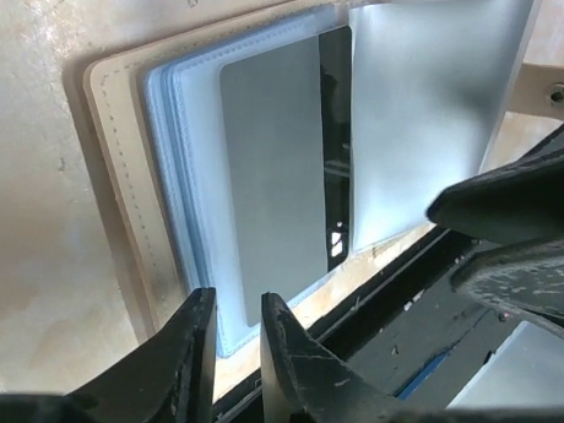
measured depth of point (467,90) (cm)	18.7
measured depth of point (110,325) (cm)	14.7
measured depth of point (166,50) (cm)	13.3
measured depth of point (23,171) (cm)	11.7
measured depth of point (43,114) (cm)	11.6
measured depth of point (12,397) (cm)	3.2
